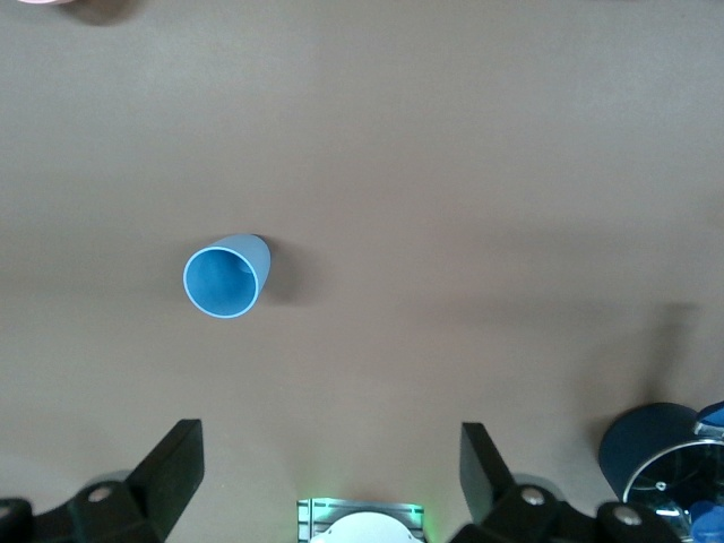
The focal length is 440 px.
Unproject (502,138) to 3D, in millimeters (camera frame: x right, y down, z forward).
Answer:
(155, -152, 492)

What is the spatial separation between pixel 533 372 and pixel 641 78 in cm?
37.2

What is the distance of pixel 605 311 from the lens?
21.87 inches

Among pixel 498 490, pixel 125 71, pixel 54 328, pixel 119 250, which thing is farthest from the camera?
pixel 54 328

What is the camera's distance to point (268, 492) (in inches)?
26.48

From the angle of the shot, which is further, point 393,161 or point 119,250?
point 119,250

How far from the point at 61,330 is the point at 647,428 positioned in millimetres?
790

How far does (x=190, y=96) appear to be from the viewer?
488 mm

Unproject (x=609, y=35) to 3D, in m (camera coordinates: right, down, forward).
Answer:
(0.256, -0.250, 0.455)

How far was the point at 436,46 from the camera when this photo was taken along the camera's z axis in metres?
0.46

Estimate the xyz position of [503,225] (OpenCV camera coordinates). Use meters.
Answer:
(0.166, -0.057, 0.524)

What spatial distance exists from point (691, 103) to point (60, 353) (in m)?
0.84

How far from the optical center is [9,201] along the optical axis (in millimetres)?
534

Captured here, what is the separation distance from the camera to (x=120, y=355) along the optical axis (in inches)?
23.66

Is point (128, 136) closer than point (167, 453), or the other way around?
point (167, 453)

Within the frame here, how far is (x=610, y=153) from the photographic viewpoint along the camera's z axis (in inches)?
19.39

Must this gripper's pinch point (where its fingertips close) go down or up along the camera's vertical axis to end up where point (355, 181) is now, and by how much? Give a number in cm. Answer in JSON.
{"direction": "up", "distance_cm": 16.7}

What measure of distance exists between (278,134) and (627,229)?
1.398 ft

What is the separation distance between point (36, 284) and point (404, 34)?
55.4 cm

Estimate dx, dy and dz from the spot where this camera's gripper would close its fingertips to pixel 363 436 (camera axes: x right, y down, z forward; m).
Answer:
(0.009, 0.175, 0.467)

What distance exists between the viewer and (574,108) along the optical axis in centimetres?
47.9

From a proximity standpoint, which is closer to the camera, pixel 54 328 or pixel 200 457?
pixel 200 457

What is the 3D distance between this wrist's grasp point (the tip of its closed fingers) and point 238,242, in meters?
0.35

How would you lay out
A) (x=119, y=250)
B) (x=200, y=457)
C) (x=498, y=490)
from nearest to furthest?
(x=498, y=490) → (x=200, y=457) → (x=119, y=250)

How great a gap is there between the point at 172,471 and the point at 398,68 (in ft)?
1.49

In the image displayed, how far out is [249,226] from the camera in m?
0.54

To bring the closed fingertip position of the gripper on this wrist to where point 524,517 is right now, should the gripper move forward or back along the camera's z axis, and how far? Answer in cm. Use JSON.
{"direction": "back", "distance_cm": 6.7}
